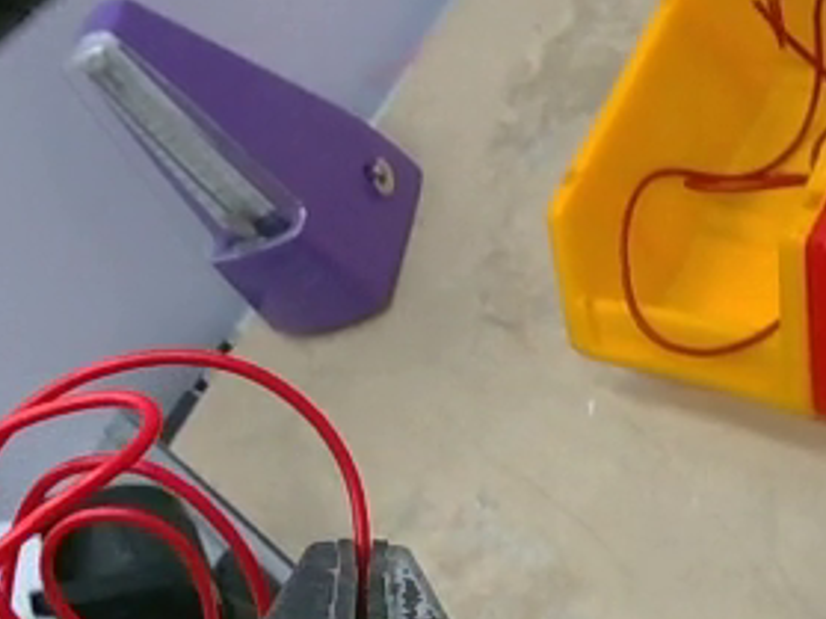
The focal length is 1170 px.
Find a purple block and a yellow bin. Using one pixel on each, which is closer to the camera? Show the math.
Purple block: at (253, 149), depth ~ 60.1 cm
Yellow bin: at (685, 268), depth ~ 50.9 cm
Depths: 50.9 < 60.1
Closer to the camera: yellow bin
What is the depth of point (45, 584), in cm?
42.4
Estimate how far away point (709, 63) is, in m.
0.495
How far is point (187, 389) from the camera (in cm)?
79.1
